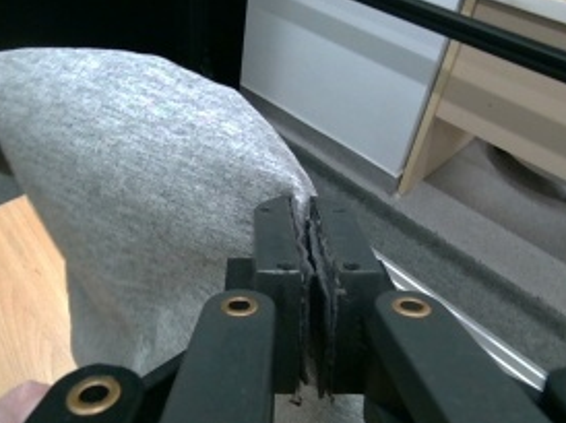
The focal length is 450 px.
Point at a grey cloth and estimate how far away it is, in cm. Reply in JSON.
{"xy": [147, 159], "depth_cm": 11.9}
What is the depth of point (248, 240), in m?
0.120
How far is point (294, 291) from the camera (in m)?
0.078
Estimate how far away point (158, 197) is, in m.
0.118
